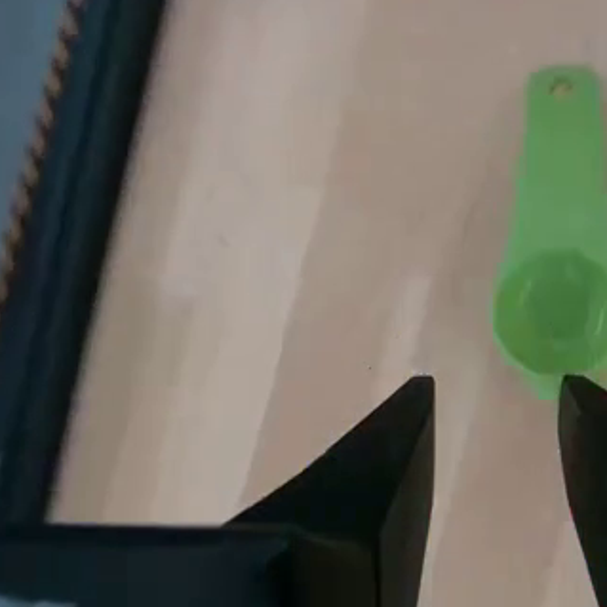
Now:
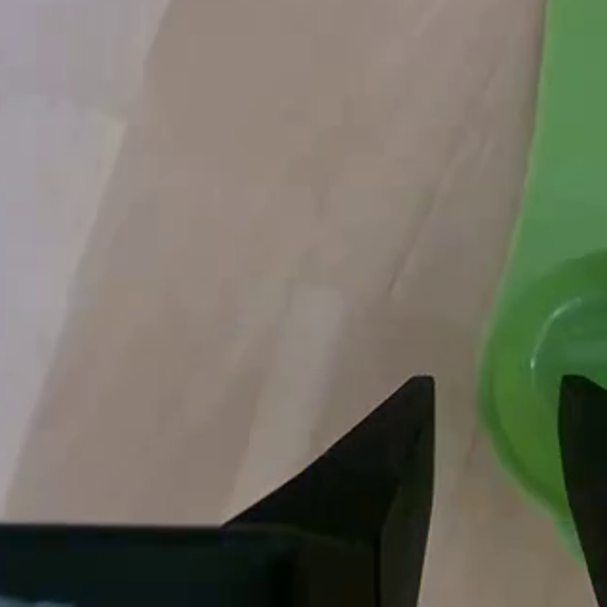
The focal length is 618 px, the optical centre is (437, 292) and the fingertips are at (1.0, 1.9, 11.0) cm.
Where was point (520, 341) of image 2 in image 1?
[512, 301]
